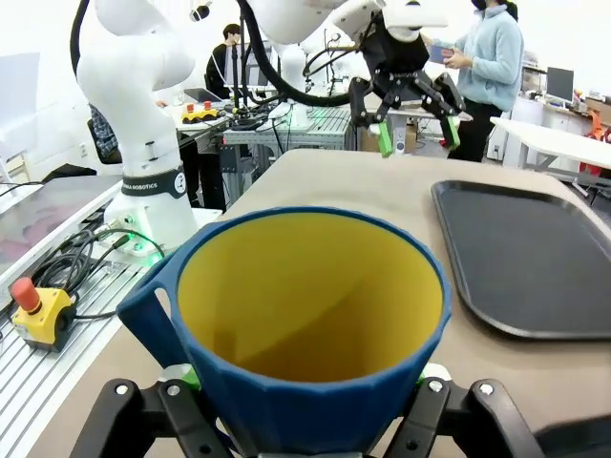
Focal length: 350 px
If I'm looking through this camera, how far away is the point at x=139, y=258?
That's 22.7 in.

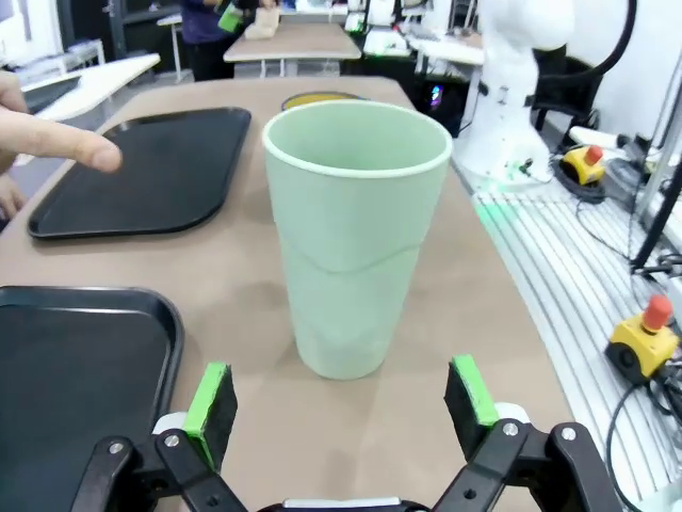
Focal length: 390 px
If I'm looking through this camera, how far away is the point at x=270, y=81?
That's 30.7 in.

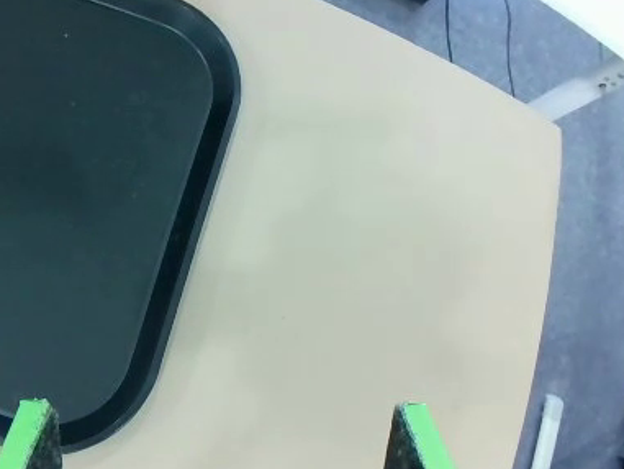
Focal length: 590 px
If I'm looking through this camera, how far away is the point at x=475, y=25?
That's 63.3 in.

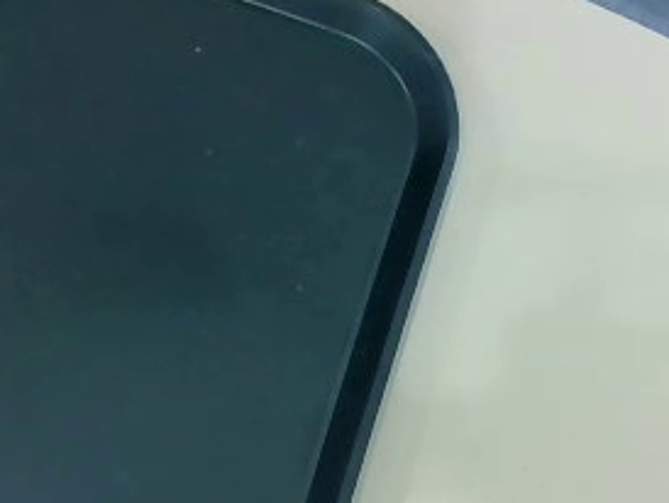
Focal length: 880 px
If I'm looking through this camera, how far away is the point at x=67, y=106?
That's 13.1 in.

